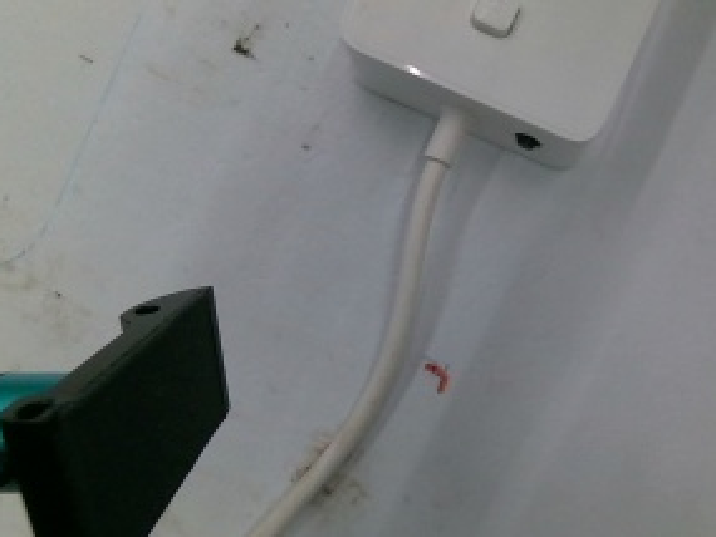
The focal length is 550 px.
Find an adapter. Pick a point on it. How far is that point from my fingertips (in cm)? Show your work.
Where the fingertips would meet: at (476, 337), depth ≈ 11.4 cm
Adapter: at (523, 61), depth ≈ 16.2 cm
Ahead = object depth − fingertip depth = 16.2 − 11.4 = 4.8 cm
Right of the fingertips ≈ 1.8 cm
Down from the fingertips ≈ -7.9 cm
Straight-line distance = √(ahead² + right² + down²) = √(4.8² + 1.8² + (-7.9)²) = 9.4 cm
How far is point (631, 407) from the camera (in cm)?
18.8
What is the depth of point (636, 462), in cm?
18.7
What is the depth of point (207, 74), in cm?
19.5
